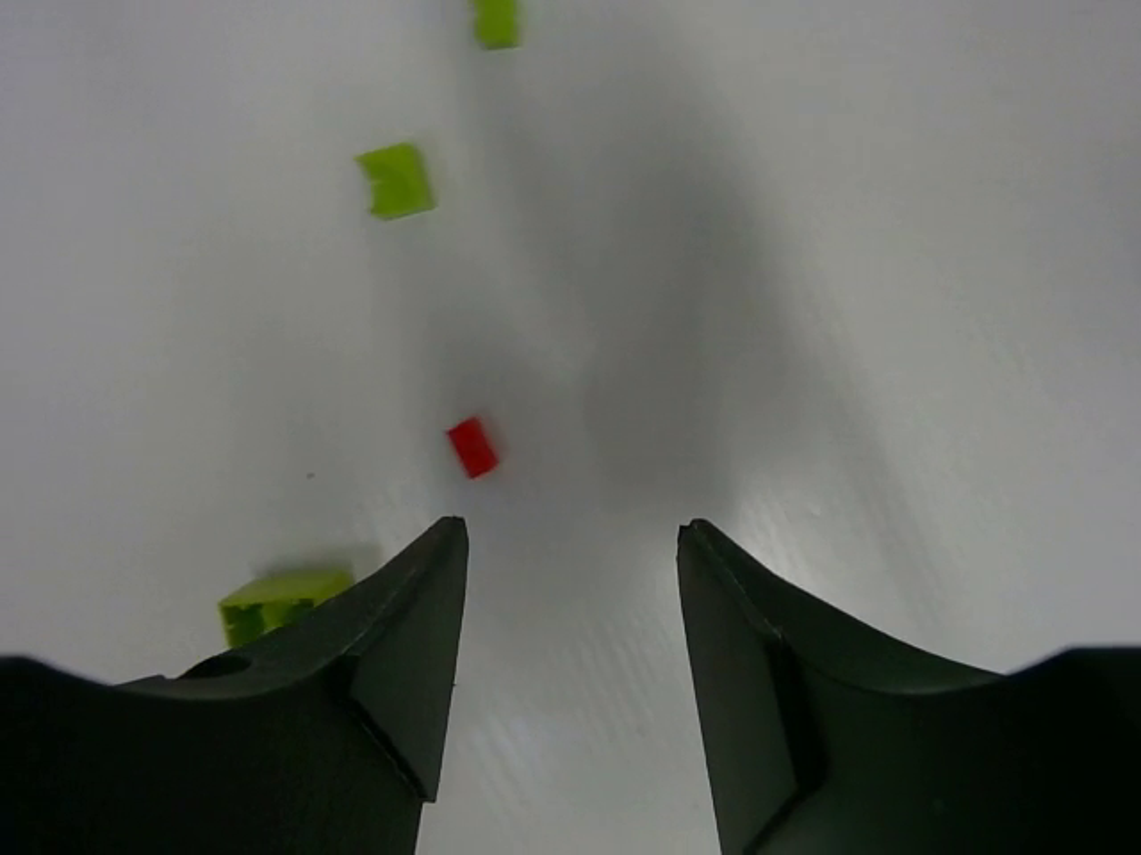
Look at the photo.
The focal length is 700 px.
To push the tiny yellow-green lego at [394, 170] out of the shot without it ever being centred, should the camera turn left or right? Answer in JSON.
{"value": "right"}
Tapping the small yellow-green lego at [268, 604] on its left edge sends it which way, away from the centre or toward the centre of the image? Answer in JSON.
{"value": "toward the centre"}
